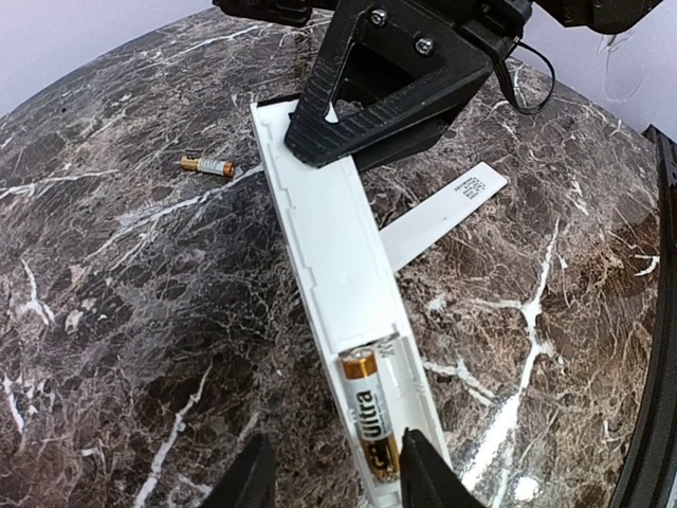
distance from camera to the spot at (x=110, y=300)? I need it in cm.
around 19.6 centimetres
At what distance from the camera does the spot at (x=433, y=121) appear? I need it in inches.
around 6.1 inches
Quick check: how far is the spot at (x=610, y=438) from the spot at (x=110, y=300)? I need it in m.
around 0.325 metres
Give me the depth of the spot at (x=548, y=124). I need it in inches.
around 13.4 inches
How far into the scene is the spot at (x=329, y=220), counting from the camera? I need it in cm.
around 11.4 centimetres
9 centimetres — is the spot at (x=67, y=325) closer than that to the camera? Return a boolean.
false
